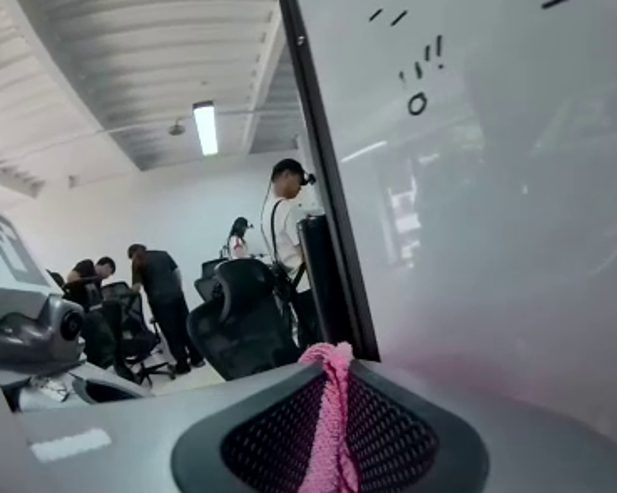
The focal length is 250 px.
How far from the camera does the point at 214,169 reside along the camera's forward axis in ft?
11.804

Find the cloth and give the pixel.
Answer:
(323, 448)

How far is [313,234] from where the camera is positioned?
15.5 cm

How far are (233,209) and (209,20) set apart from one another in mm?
2432

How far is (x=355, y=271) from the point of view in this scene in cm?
13.9

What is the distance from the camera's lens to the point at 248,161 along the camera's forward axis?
145.47 inches

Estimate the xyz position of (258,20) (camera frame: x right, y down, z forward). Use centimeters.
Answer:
(-43.2, -172.1, 155.7)

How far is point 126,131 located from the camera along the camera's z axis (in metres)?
2.523

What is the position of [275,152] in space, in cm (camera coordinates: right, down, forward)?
(-53.1, -143.4, 377.1)

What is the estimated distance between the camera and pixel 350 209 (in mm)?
133

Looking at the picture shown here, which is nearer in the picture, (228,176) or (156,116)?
(156,116)

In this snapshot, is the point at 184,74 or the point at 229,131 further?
the point at 229,131

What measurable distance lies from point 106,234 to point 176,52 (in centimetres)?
274.3

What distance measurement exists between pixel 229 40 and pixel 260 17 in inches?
13.21

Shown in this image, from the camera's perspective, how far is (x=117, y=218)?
3.268 meters

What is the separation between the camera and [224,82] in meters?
2.263

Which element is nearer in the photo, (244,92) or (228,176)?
(244,92)

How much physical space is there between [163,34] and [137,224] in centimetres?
260.2
